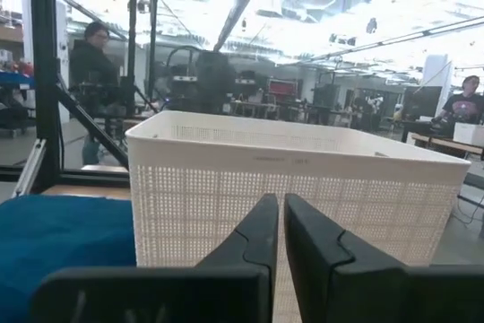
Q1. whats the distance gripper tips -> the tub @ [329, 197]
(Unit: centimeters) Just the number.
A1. 19.2

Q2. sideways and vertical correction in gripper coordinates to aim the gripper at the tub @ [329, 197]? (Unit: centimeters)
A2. right: 6.2 and down: 7.9

